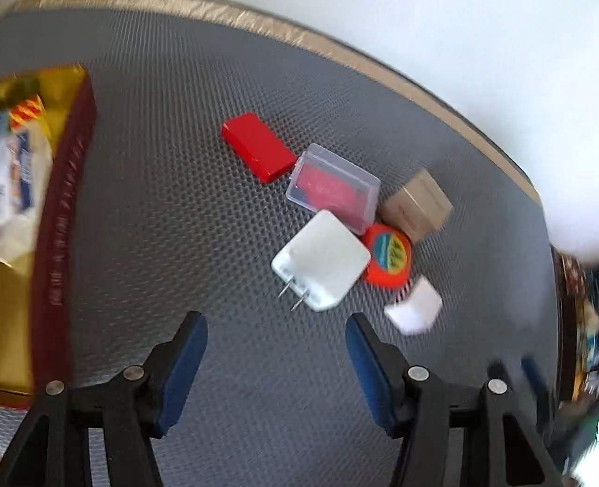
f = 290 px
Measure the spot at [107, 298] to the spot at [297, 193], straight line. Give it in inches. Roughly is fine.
7 inches
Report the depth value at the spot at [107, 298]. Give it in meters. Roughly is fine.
0.16 meters
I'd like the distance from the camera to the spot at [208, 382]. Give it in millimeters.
166 millimeters
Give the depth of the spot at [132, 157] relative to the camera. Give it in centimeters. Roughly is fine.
19 centimeters
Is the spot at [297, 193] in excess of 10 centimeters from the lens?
Yes
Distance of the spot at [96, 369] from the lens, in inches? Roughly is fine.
6 inches
